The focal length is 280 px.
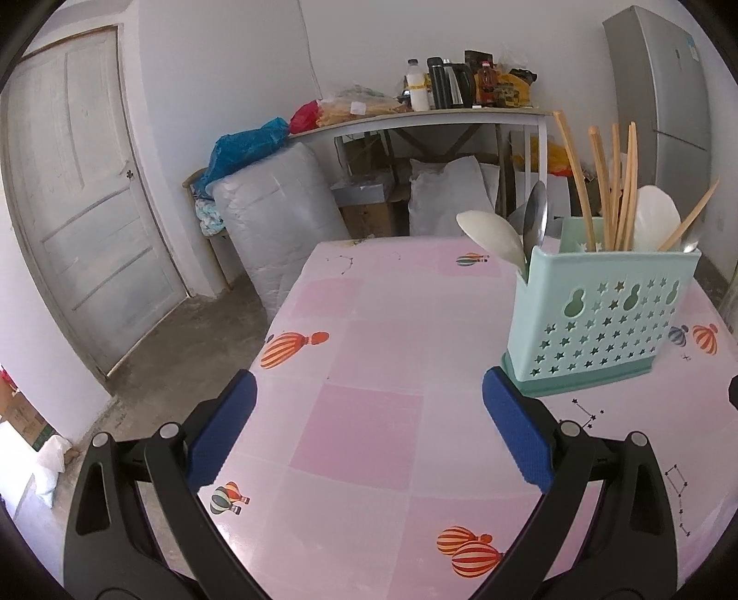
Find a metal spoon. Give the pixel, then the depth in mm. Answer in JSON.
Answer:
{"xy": [535, 213], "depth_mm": 178}

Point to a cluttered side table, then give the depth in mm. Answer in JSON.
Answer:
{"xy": [438, 116], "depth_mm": 841}

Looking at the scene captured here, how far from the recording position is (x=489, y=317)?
311 mm

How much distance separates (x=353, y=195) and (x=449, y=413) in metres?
1.255

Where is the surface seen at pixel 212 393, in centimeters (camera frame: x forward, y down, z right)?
(89.8, 37.1, -59.3)

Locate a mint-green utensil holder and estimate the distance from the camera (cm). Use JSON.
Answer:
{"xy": [600, 319], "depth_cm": 16.2}

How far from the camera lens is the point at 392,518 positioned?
0.155m

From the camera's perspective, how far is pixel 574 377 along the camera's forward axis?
199mm

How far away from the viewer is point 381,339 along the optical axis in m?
0.315

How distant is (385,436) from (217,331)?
124.6 cm

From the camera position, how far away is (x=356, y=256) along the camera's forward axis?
1.612 feet

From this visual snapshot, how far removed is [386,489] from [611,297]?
218 mm

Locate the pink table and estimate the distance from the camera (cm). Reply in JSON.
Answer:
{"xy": [392, 351], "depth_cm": 29.6}

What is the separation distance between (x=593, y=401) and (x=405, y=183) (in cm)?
149.9

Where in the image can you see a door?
(79, 194)

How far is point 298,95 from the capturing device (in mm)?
1847

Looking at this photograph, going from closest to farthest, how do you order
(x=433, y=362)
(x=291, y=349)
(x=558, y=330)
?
1. (x=558, y=330)
2. (x=433, y=362)
3. (x=291, y=349)

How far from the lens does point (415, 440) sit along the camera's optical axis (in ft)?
0.682

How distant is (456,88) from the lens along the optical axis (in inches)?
33.71

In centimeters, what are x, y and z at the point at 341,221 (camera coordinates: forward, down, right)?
(111.2, -29.0, -11.9)

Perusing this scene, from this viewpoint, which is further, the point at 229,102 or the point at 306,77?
the point at 306,77

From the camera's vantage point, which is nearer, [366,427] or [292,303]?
[366,427]
